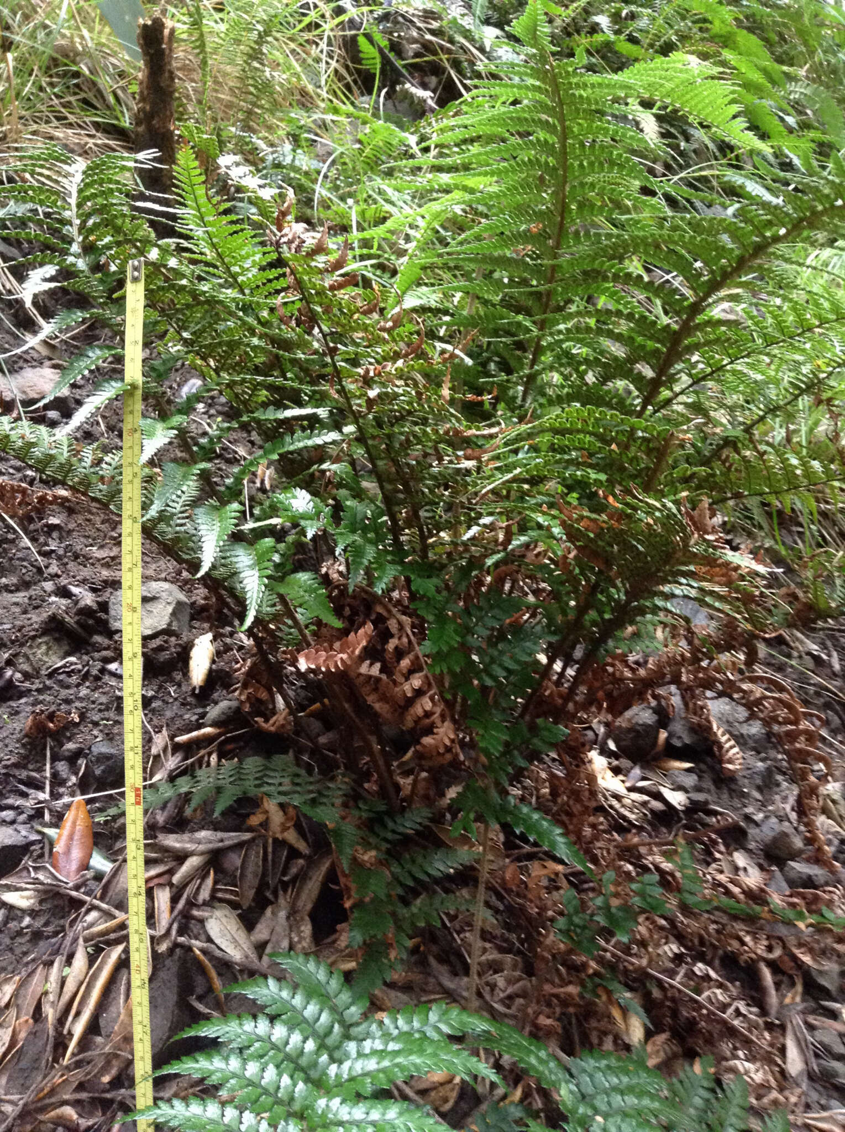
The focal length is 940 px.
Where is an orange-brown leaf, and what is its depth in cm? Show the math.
Position in the image: (74, 842)
Opposite edges: (68, 880), (80, 798)
Apparent span = √((80 − 68)² + (880 − 798)²) = 83 px
Actual span ≈ 6.6 cm
Distance = focal length × actual span ÷ apparent span = 940 × 6.6 ÷ 83 = 74.7 cm
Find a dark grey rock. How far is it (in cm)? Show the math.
Position in the image: (169, 1002)
Opposite edges: (157, 1067), (177, 949)
Apparent span = √((177 − 157)² + (1067 − 949)²) = 120 px
Actual span ≈ 8.8 cm
Distance = focal length × actual span ÷ apparent span = 940 × 8.8 ÷ 120 = 68.9 cm
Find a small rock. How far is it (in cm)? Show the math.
Position in the image: (155, 610)
Opposite edges: (109, 610), (190, 609)
Apparent span = √((190 − 109)² + (610 − 609)²) = 81 px
Actual span ≈ 7.9 cm
Distance = focal length × actual span ÷ apparent span = 940 × 7.9 ÷ 81 = 91.7 cm
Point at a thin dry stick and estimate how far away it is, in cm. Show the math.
Position in the image: (477, 920)
Opposite edges: (471, 1010), (487, 822)
Apparent span = √((487 − 471)² + (1010 − 822)²) = 189 px
Actual span ≈ 14.1 cm
Distance = focal length × actual span ÷ apparent span = 940 × 14.1 ÷ 189 = 70.1 cm
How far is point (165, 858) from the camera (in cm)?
76.7
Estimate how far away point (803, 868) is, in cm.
92.9
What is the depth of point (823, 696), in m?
1.135
